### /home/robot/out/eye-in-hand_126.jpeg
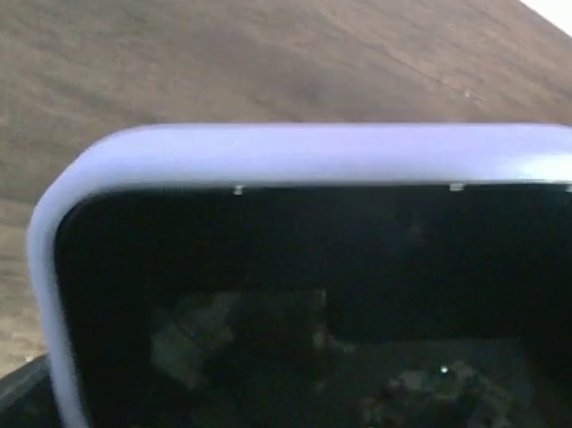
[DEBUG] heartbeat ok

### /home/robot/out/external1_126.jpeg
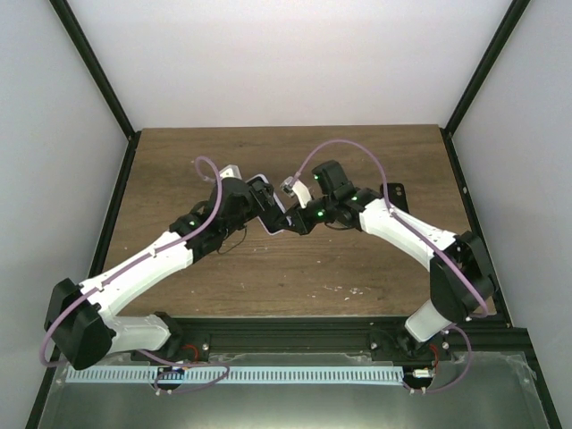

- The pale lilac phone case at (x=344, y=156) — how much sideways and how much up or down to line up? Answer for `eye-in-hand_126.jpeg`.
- Left 1 mm; up 42 mm
